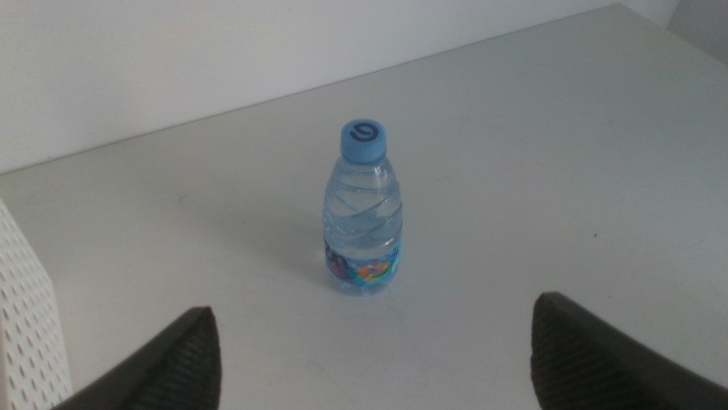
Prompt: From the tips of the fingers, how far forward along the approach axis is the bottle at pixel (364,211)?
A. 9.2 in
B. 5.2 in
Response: A

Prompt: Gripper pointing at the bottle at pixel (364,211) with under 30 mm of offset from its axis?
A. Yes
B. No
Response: B

